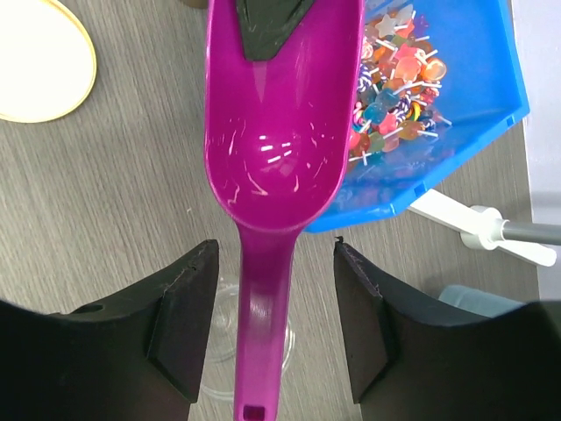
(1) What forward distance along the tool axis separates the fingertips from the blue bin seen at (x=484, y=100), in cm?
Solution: around 21.8 cm
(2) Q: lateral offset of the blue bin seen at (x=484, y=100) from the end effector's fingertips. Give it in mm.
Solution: 202 mm to the right
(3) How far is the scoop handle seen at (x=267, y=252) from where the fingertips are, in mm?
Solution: around 8 mm
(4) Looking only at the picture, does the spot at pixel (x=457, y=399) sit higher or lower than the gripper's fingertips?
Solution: lower
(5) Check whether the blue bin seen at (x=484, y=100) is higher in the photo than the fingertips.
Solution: yes
